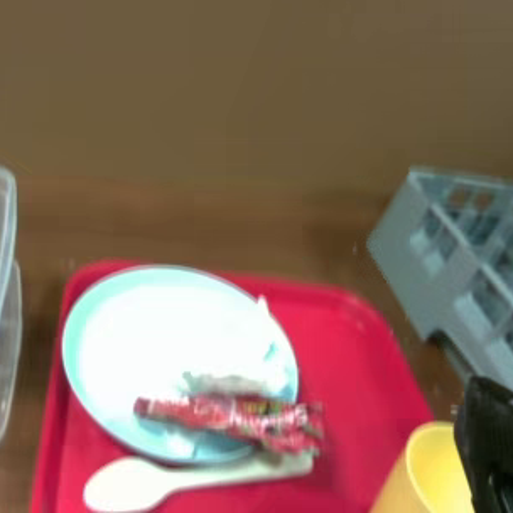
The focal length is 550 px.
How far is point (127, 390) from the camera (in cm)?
39.9
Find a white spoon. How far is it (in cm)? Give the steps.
Location: (129, 485)
Edge pixels: (84, 486), (266, 480)
Size in the image = √((266 − 84)² + (486 − 480)²) = 182 px
Real size ≈ 12.1 cm
Distance = focal length × real size / size in the image = 550 × 12.1 / 182 = 36.6 cm
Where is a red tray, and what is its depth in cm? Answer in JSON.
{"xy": [356, 378], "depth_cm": 46.5}
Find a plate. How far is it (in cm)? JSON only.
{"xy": [162, 318], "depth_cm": 46.6}
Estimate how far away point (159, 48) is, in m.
0.55
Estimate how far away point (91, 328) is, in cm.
43.0
